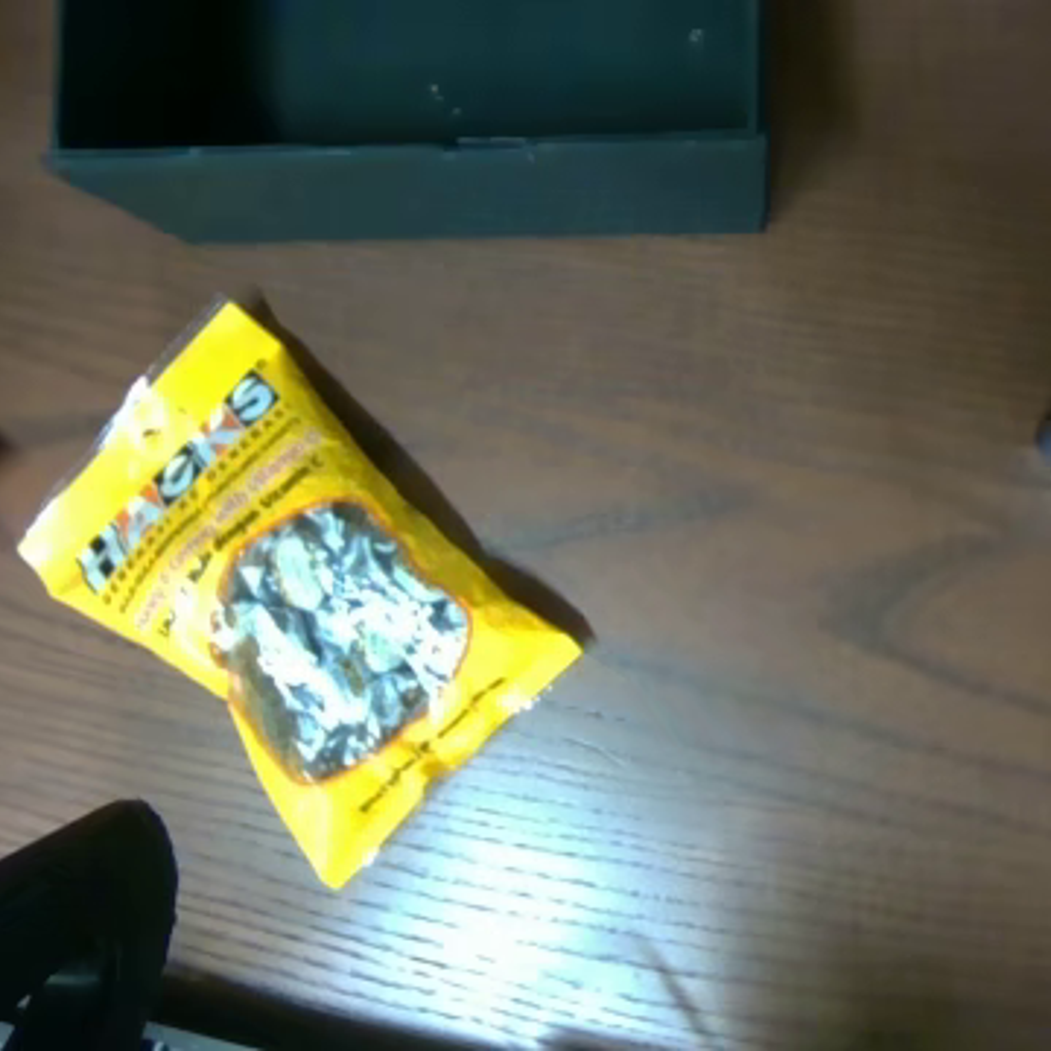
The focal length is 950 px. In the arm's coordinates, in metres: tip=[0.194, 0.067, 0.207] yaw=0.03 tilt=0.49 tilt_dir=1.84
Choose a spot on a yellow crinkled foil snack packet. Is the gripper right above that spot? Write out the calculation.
Yellow crinkled foil snack packet: pixel (232, 541)
Spot straight below the gripper: (707, 656)
Gap right in the image ~ -0.148 m
Gap up in the image ~ 0.036 m
Image right, in the arm's axes = (cos(yaw), sin(yaw)) = (cos(0.03), sin(0.03)) = (1.000, 0.030)
Image up, in the arm's axes = (-sin(yaw), cos(yaw)) = (-0.030, 1.000)
Move = gap right * image right + gap up * image up = -0.148 * (1.000, 0.030) + 0.036 * (-0.030, 1.000) = (-0.149, 0.032) m
Target = tip + move = (0.194, 0.067) + (-0.149, 0.032) = (0.045, 0.099) m
Distance to move = sqrt((-0.149)**2 + 0.032**2) = 0.152 m
Lined up (within 0.02 m)? 0.152 >= 0.02, so no
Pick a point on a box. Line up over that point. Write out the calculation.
Box: pixel (264, 118)
Spot straight below the gripper: (707, 656)
Gap right in the image ~ -0.154 m
Gap up in the image ~ 0.185 m
Image right, in the arm's axes = (cos(yaw), sin(yaw)) = (cos(0.03), sin(0.03)) = (1.000, 0.030)
Image up, in the arm's axes = (-sin(yaw), cos(yaw)) = (-0.030, 1.000)
Move = gap right * image right + gap up * image up = -0.154 * (1.000, 0.030) + 0.185 * (-0.030, 1.000) = (-0.160, 0.180) m
Target = tip + move = (0.194, 0.067) + (-0.160, 0.180) = (0.034, 0.247) m
Distance to move = sqrt((-0.160)**2 + 0.180**2) = 0.241 m
Lined up to begin with (within 0.02 m)? 0.241 >= 0.02, so no
